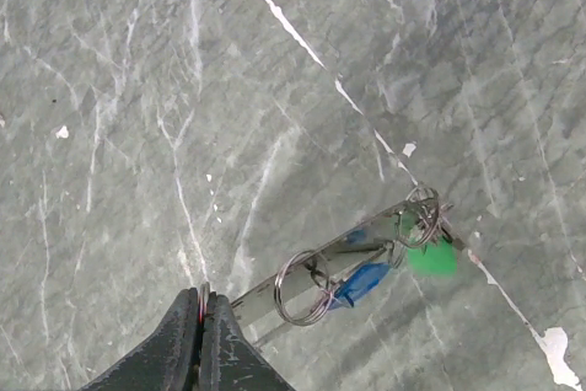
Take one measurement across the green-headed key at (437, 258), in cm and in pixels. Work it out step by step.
True size: about 2.5 cm
Endpoints: (412, 268), (456, 251)
Apparent size = sqrt((456 - 412)^2 + (268 - 251)^2) = 47 px
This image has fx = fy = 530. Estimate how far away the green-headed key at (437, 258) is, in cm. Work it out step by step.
Distance = focal length * true size / apparent size = 530 * 2.5 / 47 = 28.2 cm
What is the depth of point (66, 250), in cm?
40.1
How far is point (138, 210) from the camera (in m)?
0.377
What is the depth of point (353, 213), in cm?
31.3
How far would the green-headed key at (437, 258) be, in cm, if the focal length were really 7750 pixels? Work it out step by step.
Distance = focal length * true size / apparent size = 7750 * 2.5 / 47 = 412.2 cm
